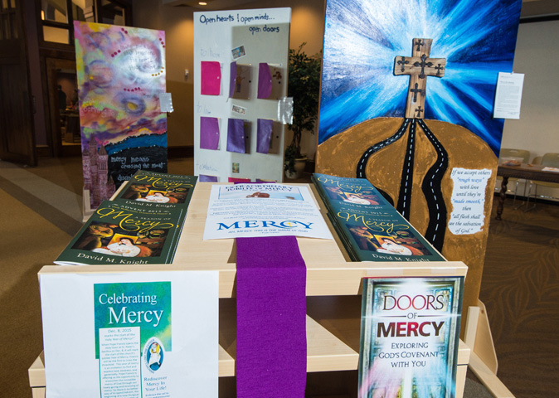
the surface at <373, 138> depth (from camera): 3.31m.
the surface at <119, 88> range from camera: 5.57m.
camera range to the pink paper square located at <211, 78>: 4.45m.
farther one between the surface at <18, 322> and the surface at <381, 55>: The surface at <18, 322>.
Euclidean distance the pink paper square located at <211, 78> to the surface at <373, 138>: 1.62m.
